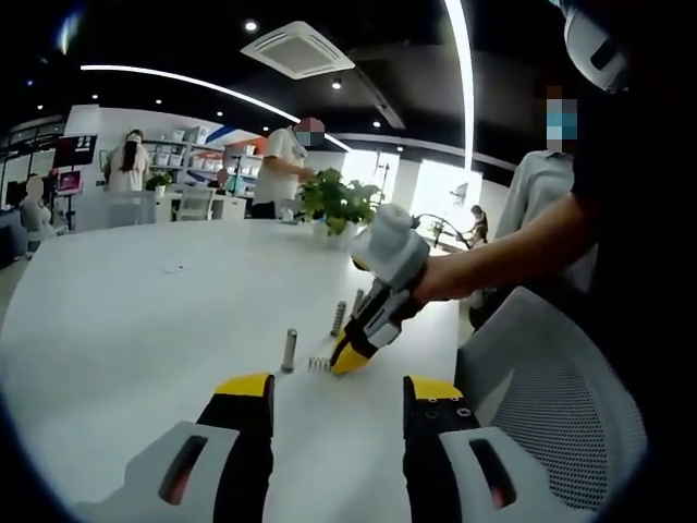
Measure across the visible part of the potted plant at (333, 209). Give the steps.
Physical size ≈ 26.0 cm
Edge pixels: (319, 240), (346, 184)
Apparent size = √((346 - 319)² + (240 - 184)²) = 62 px
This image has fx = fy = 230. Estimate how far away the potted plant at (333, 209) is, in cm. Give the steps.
Depth = focal length × physical size / apparent size = 230 × 26.0 / 62 = 96.5 cm
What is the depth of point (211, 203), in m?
2.736
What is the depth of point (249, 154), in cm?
472.2
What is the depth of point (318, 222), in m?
0.975
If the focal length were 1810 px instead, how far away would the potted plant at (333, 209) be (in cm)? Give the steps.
Depth = focal length × physical size / apparent size = 1810 × 26.0 / 62 = 759.0 cm
